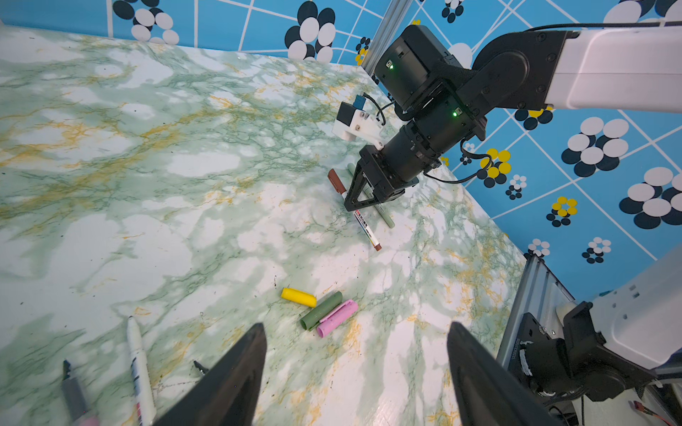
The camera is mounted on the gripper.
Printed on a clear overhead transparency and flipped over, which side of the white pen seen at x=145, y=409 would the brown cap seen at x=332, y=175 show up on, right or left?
left
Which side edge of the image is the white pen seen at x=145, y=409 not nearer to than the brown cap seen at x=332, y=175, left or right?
right
